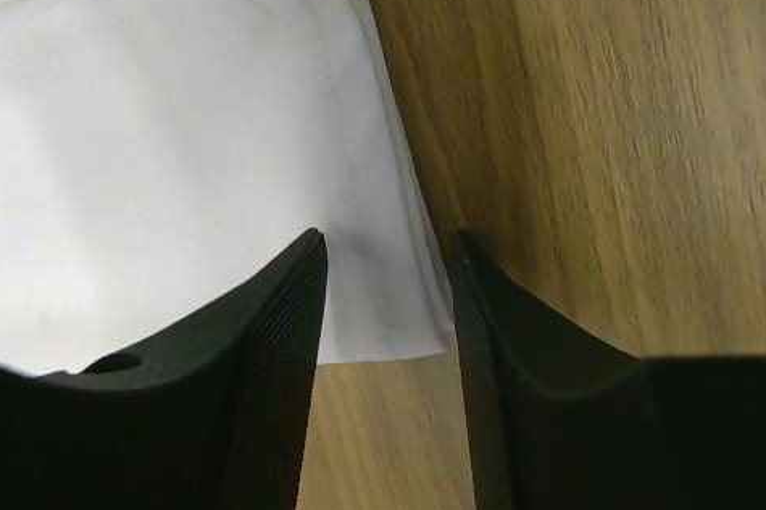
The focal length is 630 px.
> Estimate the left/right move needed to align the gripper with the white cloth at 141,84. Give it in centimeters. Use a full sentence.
Taken left-right from the claw, the white cloth at 141,84 is located 6.5cm left.
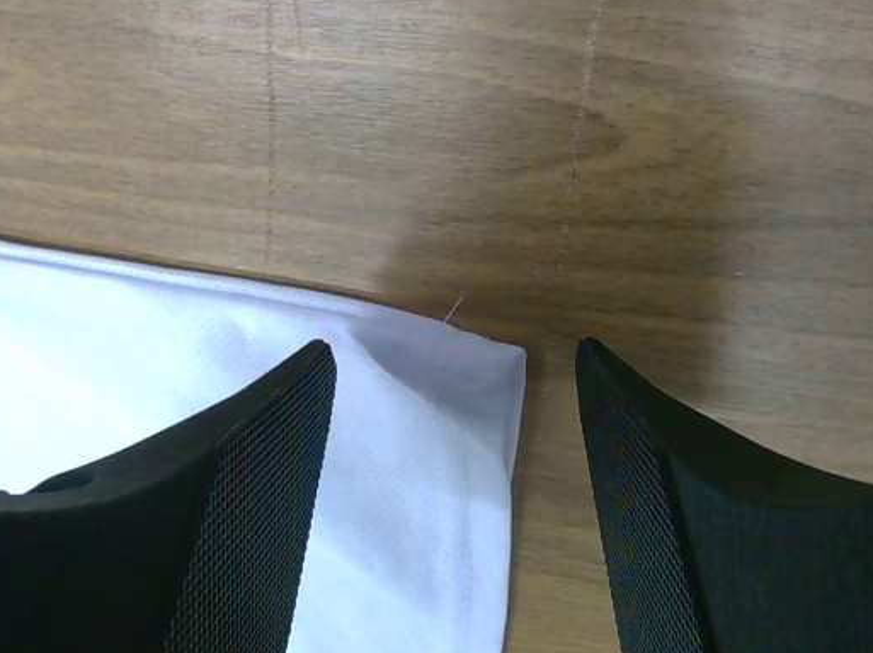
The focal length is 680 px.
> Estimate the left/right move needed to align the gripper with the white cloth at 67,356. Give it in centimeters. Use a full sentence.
Taken left-right from the claw, the white cloth at 67,356 is located 11.3cm left.
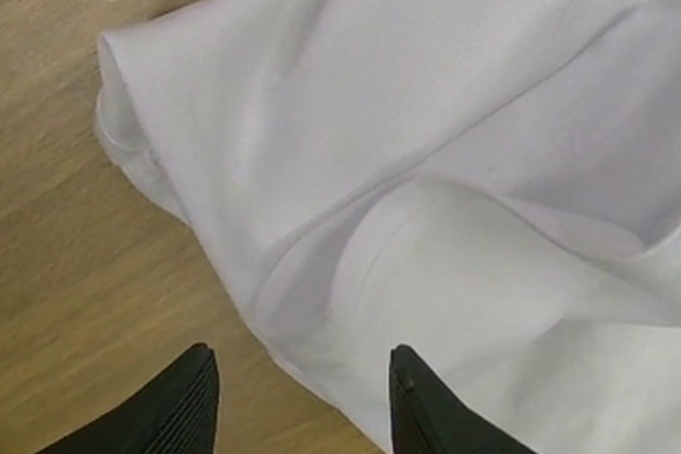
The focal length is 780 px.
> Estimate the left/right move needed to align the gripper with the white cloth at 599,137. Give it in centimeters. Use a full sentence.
Taken left-right from the claw, the white cloth at 599,137 is located 6.9cm right.
